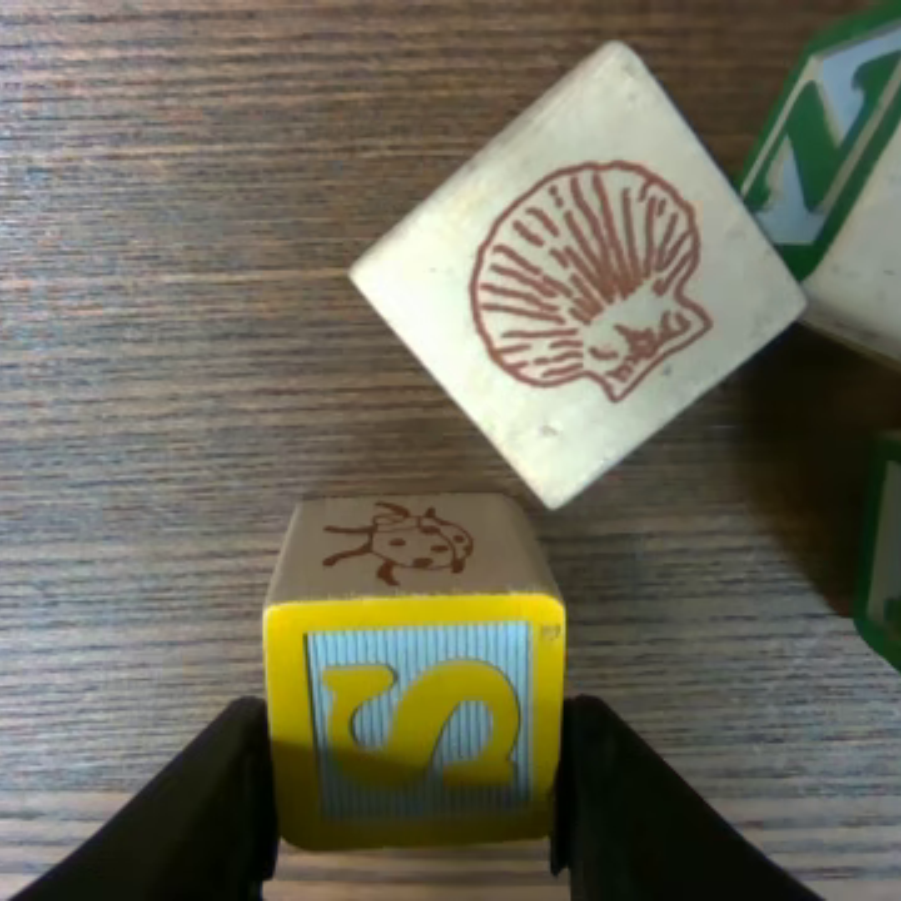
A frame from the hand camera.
Planning a pinch grasp on the small wooden cube at (414, 621): how wide is it in centimeters?
=> Around 3.0 cm, I'd say.
